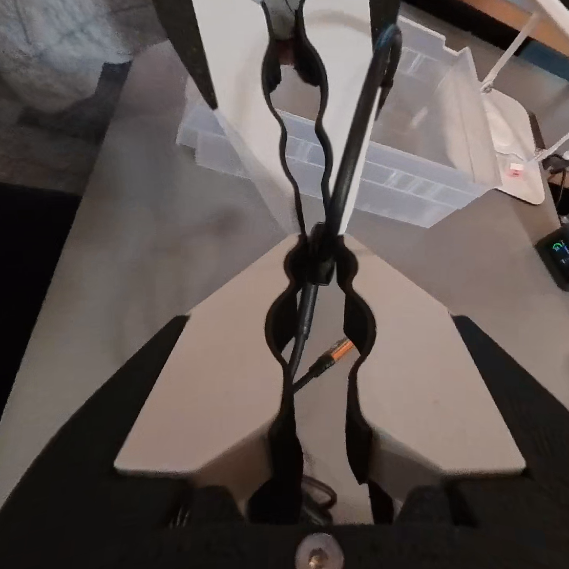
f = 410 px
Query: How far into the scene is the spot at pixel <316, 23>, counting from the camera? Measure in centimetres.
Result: 15 cm
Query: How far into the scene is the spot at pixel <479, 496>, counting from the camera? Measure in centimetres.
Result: 6 cm
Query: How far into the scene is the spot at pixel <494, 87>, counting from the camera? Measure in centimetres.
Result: 65 cm
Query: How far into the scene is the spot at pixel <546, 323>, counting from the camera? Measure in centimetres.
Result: 46 cm
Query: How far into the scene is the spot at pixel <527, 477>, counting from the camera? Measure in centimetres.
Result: 6 cm
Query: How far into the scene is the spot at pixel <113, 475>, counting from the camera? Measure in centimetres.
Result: 7 cm
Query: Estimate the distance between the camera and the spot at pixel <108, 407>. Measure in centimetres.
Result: 8 cm
